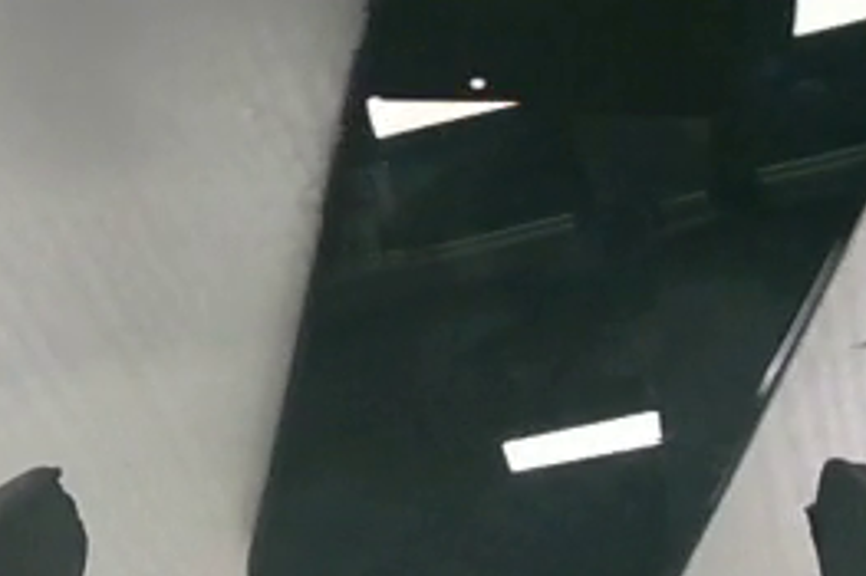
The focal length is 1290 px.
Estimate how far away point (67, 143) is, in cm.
17.7
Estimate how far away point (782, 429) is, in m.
0.21
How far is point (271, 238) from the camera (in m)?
0.19
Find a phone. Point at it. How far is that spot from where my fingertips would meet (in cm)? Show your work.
Where the fingertips would meet: at (446, 488), depth: about 14.9 cm
Phone: at (663, 4), depth: about 16.0 cm
Forward = object depth - fingertip depth = 16.0 - 14.9 = 1.1 cm
Right of the fingertips: about 2.7 cm
Down from the fingertips: about -5.9 cm
Total distance = sqrt(forward^2 + right^2 + down^2) = sqrt(1.1^2 + 2.7^2 + (-5.9)^2) = 6.6 cm
